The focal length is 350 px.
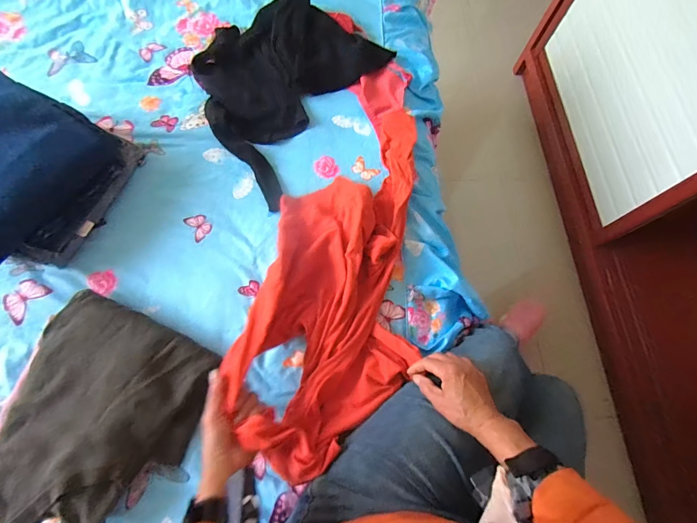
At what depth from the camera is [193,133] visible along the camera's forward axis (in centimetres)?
72.3

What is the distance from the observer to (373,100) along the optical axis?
2.455 feet

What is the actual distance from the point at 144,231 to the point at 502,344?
650 millimetres

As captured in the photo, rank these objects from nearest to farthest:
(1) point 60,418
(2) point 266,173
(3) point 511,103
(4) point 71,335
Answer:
(1) point 60,418 < (4) point 71,335 < (2) point 266,173 < (3) point 511,103

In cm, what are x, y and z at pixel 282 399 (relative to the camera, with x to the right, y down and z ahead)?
(-10.8, 22.3, 56.5)

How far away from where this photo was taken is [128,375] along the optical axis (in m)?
0.510

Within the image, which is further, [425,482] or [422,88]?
[422,88]

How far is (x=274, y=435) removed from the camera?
1.520 ft

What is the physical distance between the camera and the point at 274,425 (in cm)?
46.8

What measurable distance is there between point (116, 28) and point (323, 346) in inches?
35.40

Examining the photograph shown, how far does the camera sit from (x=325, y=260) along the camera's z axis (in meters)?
0.583

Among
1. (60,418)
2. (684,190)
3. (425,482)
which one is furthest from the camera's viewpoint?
(684,190)

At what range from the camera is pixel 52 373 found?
19.66 inches

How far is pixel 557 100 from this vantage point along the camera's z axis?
1255 millimetres

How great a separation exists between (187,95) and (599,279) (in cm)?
122.1

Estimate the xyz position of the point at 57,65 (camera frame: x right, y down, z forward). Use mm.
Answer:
(-659, -444, 785)

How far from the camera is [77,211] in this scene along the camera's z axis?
0.600 m

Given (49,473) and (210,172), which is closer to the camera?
(49,473)

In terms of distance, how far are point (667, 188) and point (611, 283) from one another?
11.80 inches

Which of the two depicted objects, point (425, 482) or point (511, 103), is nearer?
point (425, 482)

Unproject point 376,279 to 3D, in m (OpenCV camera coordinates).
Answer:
(0.047, 0.029, 0.593)

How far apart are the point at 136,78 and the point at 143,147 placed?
7.51 inches

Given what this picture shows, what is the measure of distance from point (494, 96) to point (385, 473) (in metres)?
1.650
